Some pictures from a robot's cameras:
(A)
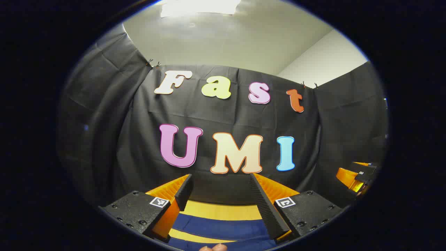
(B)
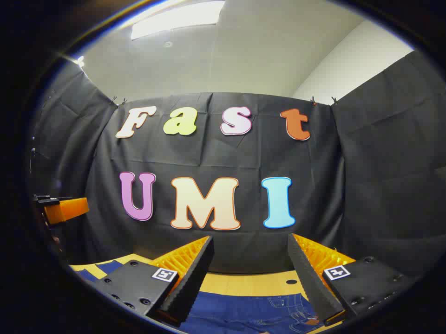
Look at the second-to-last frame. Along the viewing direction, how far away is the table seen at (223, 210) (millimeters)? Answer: 533
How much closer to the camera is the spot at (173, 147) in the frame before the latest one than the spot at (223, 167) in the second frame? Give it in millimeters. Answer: 132
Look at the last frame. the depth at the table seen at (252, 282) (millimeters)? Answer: 521
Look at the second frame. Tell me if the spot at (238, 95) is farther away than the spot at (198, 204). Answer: Yes.
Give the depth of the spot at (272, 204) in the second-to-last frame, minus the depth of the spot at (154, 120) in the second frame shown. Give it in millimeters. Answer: -713
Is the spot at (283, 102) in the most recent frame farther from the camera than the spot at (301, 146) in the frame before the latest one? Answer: Yes.
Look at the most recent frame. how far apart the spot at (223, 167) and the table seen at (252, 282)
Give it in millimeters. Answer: 709
